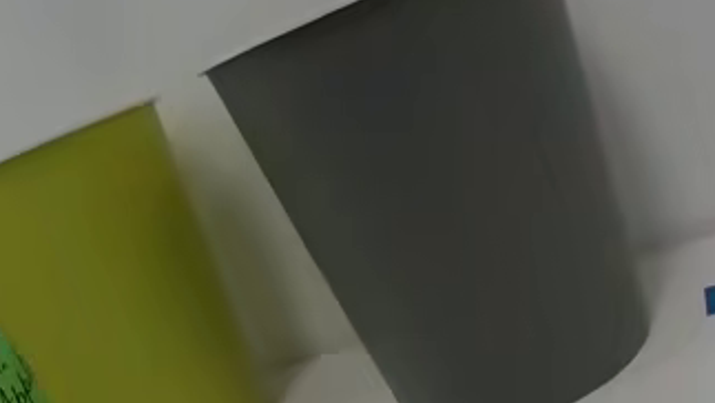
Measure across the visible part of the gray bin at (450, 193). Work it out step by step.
Real span ≈ 16.4 cm
Opposite edges: (311, 255), (598, 131)
Span in the image = √((598 - 311)² + (255 - 131)²) = 313 px
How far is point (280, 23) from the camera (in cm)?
59.1
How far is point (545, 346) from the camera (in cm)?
43.8
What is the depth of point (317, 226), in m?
0.442
